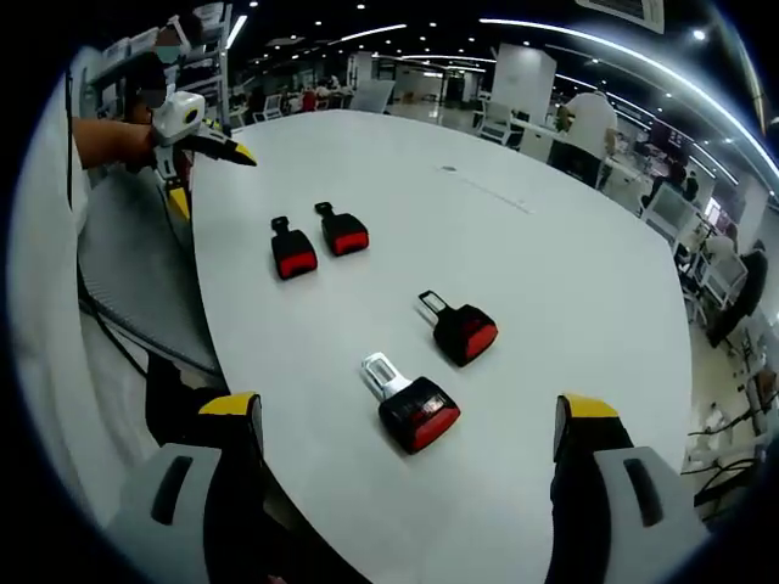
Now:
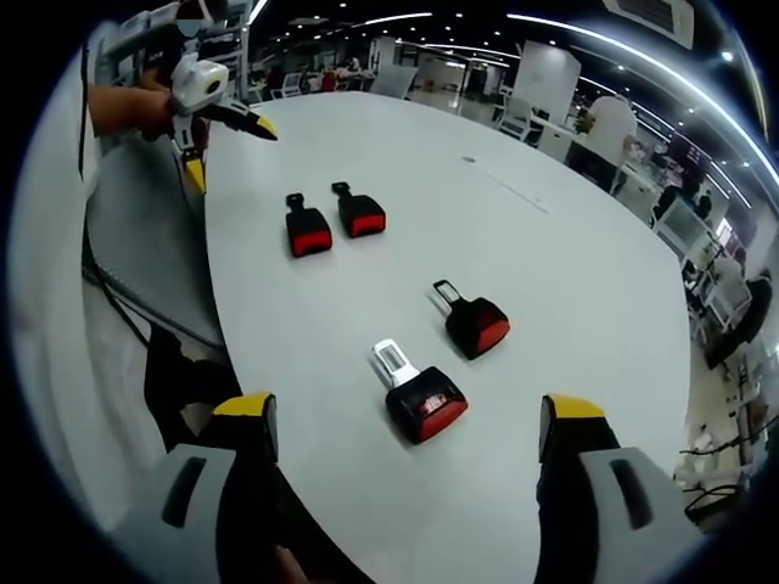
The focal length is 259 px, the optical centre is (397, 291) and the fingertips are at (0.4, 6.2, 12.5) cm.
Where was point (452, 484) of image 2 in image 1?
[451, 490]
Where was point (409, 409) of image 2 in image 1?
[401, 419]
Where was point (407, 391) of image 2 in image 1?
[398, 401]
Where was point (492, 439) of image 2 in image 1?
[488, 444]
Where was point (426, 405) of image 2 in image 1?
[418, 415]
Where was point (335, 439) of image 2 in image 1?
[332, 453]
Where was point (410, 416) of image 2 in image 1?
[403, 426]
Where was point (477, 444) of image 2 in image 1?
[474, 450]
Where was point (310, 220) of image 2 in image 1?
[295, 242]
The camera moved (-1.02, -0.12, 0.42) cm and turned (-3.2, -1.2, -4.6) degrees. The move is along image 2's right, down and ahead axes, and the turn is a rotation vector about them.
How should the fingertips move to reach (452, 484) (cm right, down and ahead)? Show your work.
Match in image 1: (451, 490)
Lens distortion: too large to triangulate
Depth ~ 16.1 cm
Right of the camera ~ 4.4 cm
Down from the camera ~ 15.5 cm
From the fingertips = (right, down, depth) - fingertips = (4.4, 15.5, 16.1) - (0.4, 6.2, 12.5) = (4.0, 9.3, 3.6) cm
Between the fingers? no
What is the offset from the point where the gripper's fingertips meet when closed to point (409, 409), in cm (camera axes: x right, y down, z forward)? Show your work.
Match in image 1: (401, 419)
Lens distortion: too large to triangulate
Depth ~ 17.6 cm
Right of the camera ~ 0.9 cm
Down from the camera ~ 8.7 cm
From the fingertips = (right, down, depth) - fingertips = (0.9, 8.7, 17.6) - (0.4, 6.2, 12.5) = (0.5, 2.5, 5.1) cm
Between the fingers? no
